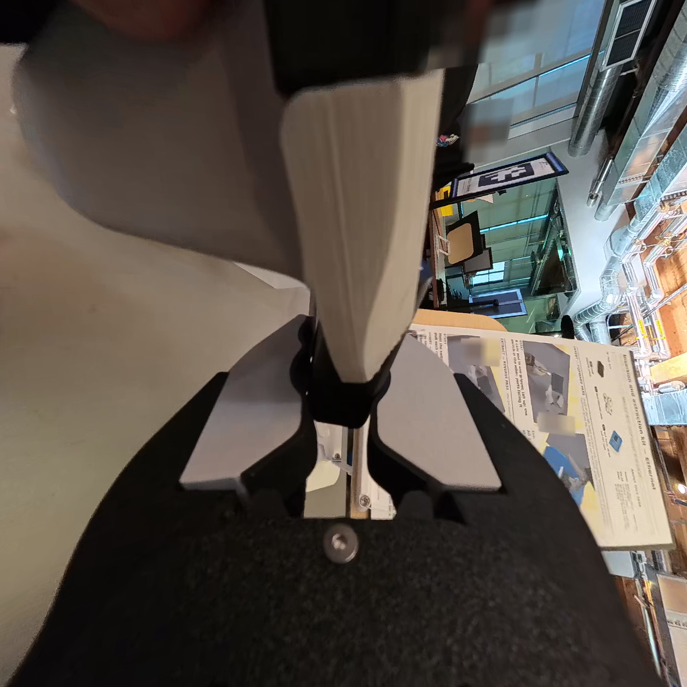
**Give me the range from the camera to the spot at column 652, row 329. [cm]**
388.9

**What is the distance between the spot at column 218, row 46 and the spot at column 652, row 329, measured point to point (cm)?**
569.1

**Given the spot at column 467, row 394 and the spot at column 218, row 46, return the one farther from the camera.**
spot at column 467, row 394

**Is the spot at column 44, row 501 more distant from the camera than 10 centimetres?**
yes

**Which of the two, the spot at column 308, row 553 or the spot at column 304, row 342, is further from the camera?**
spot at column 304, row 342

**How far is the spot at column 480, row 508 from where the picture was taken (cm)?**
5.8

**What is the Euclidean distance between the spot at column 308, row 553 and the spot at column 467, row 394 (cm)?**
6.0

